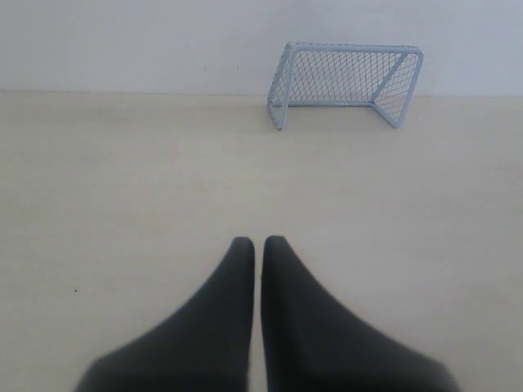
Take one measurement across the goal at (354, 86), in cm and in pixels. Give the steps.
Physical size: about 21.8 cm
Edges: (270, 86), (414, 86)
Size in the image = 414 - 270 = 144 px
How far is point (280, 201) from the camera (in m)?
0.448
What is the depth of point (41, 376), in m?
0.267
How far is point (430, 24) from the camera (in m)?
0.668
